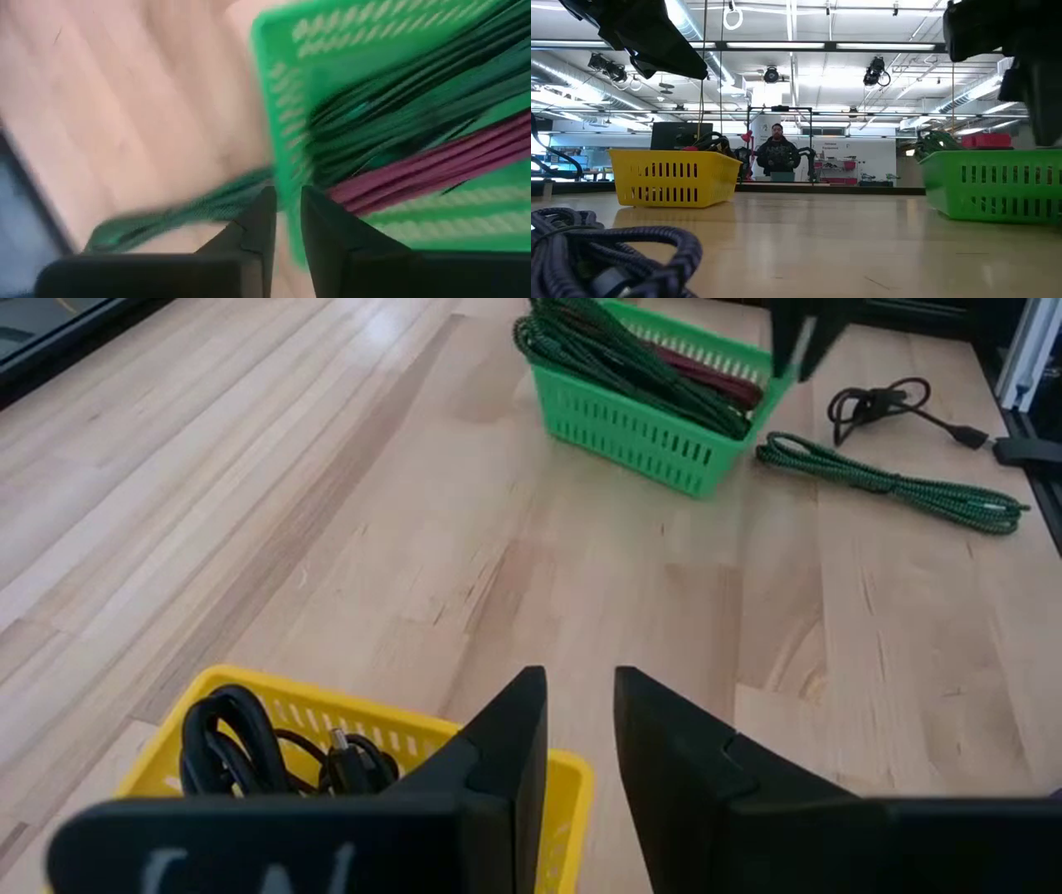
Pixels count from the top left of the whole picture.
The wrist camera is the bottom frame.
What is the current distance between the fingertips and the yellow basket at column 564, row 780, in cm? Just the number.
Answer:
9.0
